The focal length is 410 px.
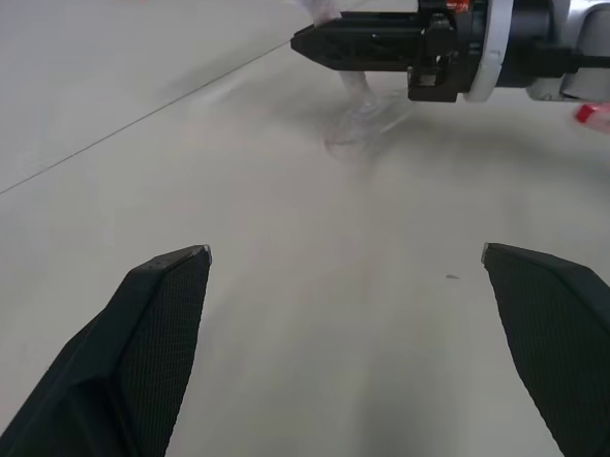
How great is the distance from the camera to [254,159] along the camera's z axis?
27.4 cm

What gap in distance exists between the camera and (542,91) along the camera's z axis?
232mm

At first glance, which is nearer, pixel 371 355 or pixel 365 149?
pixel 371 355

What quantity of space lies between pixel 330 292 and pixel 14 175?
0.664 ft

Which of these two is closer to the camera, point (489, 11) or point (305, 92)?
point (489, 11)

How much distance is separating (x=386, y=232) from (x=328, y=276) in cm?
4.8

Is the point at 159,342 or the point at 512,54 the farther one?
the point at 512,54

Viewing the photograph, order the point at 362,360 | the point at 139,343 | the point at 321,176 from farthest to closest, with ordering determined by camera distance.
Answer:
the point at 321,176 > the point at 362,360 > the point at 139,343

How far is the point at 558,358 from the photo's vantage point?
72 millimetres

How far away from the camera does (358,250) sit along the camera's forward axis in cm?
22.1

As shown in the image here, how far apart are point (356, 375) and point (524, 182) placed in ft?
0.60

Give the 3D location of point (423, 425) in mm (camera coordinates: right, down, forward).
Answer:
(46, 76, 156)

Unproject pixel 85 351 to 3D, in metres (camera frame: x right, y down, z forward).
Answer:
(-0.033, 0.018, 0.062)

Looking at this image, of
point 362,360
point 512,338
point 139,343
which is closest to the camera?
point 139,343

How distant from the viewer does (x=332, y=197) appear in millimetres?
250

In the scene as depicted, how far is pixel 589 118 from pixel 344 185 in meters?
0.23

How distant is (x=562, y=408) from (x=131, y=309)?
3.02 inches

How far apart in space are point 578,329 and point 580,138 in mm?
315

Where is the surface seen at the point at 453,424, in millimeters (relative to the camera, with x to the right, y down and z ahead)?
(57, 75, 155)

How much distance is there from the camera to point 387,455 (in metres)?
0.15

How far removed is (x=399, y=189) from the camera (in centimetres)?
25.9

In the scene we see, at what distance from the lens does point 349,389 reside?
16.5cm

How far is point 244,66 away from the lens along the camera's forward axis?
37.2 centimetres
